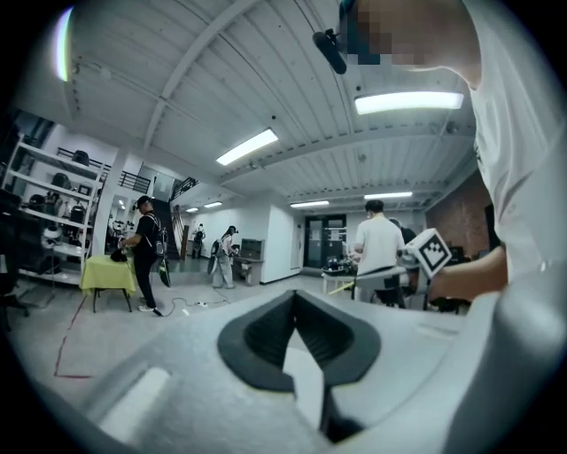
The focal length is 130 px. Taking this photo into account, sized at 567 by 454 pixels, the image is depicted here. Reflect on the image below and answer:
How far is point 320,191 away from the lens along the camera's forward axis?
3.979 m

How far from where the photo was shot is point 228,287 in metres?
2.904

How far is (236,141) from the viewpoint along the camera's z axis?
2.112 m

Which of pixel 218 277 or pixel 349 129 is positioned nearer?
pixel 349 129

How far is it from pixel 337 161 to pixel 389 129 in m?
1.213

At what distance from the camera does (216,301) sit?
7.084 feet

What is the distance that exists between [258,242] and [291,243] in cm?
138.5

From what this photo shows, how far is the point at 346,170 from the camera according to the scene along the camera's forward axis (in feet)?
9.254

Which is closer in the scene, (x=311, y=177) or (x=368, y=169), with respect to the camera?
(x=368, y=169)

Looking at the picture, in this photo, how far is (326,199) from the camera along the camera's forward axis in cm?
427.2

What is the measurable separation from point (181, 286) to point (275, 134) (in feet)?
11.335

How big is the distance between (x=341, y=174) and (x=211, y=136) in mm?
2891

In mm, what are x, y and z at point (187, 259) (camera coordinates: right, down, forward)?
(-3522, 1205, 4063)

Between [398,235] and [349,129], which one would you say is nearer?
[398,235]

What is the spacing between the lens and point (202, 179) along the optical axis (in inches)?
119.38

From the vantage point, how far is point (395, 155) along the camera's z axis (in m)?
2.016

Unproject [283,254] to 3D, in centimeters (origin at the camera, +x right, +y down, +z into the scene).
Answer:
(-10.0, 95.9, 430.1)
